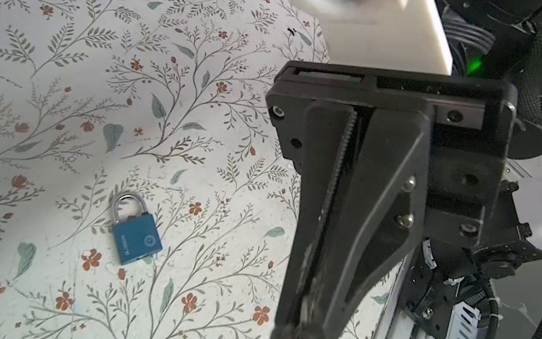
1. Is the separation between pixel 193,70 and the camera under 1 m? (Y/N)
Y.
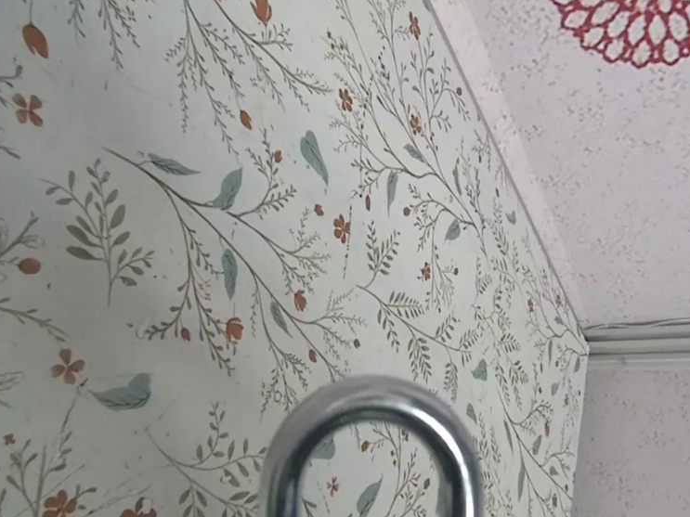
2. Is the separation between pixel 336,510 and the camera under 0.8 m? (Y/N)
Y.
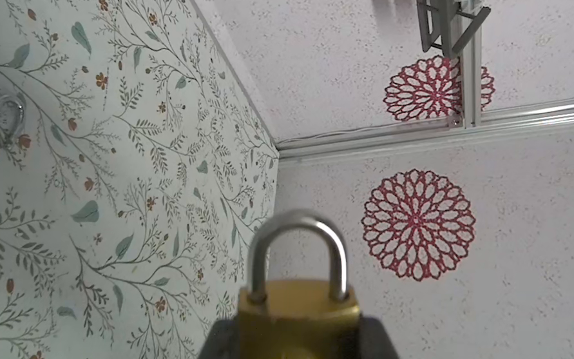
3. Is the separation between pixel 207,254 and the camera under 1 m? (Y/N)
Y.
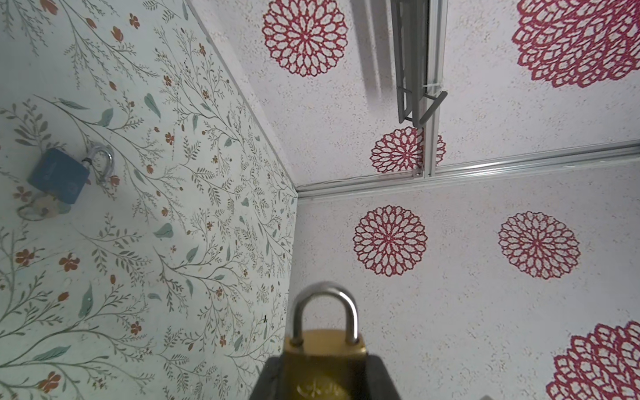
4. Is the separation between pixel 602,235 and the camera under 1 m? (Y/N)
Y.
